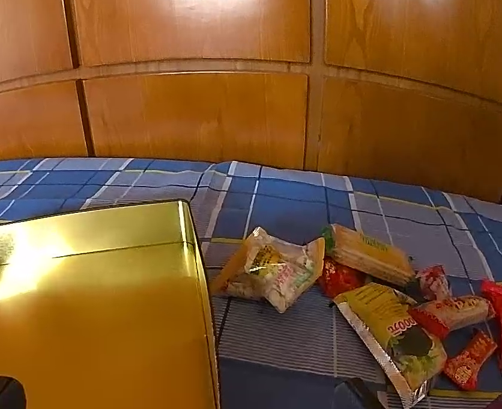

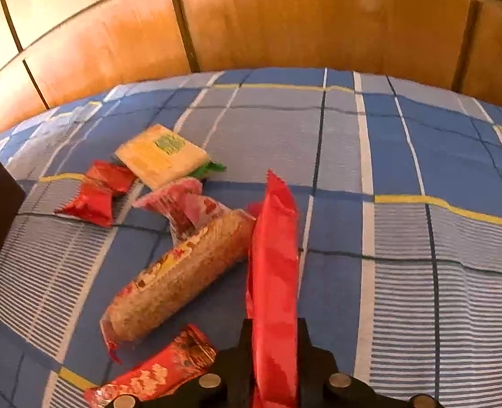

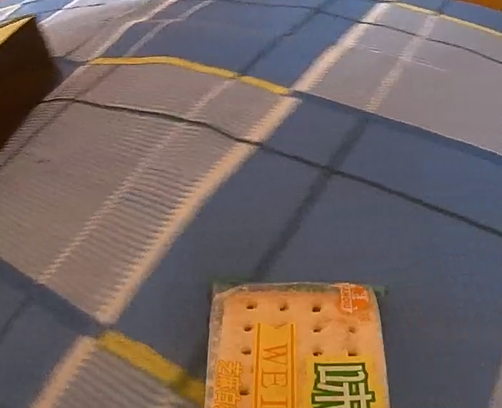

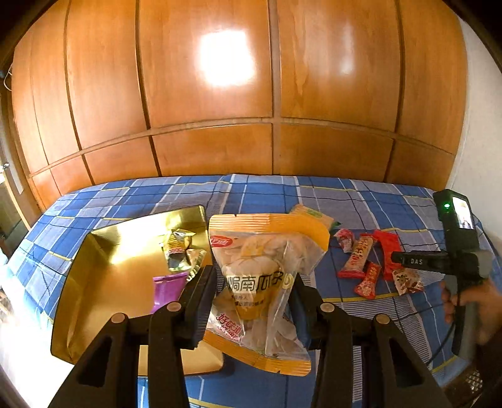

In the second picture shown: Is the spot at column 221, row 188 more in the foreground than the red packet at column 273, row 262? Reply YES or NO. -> NO.
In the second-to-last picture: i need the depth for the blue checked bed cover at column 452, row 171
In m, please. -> 0.182 metres.
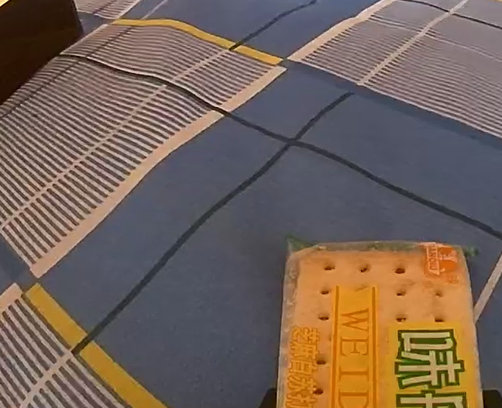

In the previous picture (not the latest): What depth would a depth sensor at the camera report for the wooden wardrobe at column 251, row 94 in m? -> Roughly 0.424 metres.
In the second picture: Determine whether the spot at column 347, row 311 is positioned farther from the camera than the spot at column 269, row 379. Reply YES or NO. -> YES.
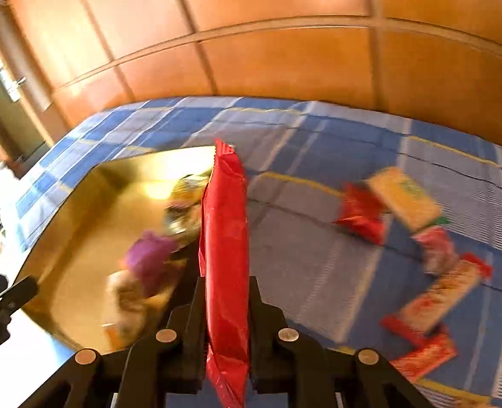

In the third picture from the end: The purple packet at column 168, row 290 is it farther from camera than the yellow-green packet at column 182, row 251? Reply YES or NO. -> NO.
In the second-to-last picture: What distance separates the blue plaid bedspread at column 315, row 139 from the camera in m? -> The depth is 0.189 metres.
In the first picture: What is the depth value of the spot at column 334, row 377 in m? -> I'd estimate 0.247 metres.
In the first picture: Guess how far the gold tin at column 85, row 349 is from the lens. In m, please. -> Roughly 0.252 metres from the viewpoint.
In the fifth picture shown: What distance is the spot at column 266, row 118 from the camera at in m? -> 0.204 metres, roughly.
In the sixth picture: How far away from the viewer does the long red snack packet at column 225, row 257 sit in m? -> It's roughly 0.086 metres from the lens.
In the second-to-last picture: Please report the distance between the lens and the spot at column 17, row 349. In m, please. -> Around 0.142 metres.
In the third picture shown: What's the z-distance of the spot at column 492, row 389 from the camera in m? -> Maybe 0.113 metres.
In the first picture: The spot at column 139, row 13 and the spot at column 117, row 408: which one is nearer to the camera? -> Pretty sure it's the spot at column 117, row 408.
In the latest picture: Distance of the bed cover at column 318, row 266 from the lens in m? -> 0.236 metres or so.
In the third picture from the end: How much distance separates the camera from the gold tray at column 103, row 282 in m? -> Roughly 0.264 metres.
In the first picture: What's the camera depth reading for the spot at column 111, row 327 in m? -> Close to 0.275 metres.
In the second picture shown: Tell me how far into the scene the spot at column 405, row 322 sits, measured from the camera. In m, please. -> Maybe 0.117 metres.
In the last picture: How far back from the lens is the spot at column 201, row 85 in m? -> Around 0.605 metres.
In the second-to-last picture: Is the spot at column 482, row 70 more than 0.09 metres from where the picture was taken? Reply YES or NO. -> YES.
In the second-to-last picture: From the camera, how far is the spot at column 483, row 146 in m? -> Looks like 0.172 metres.
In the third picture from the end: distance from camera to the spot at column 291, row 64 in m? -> I'd say 0.359 metres.
